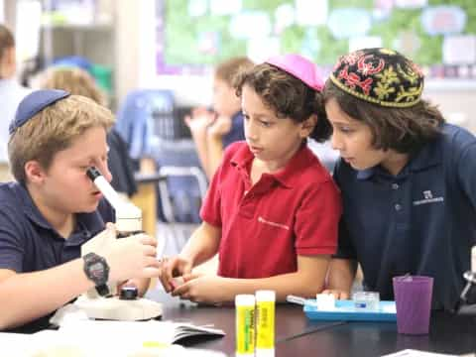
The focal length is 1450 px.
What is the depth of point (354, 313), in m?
2.557
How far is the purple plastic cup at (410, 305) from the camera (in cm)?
245.8
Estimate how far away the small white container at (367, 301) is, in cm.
258.4
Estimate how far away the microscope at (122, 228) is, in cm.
256.1
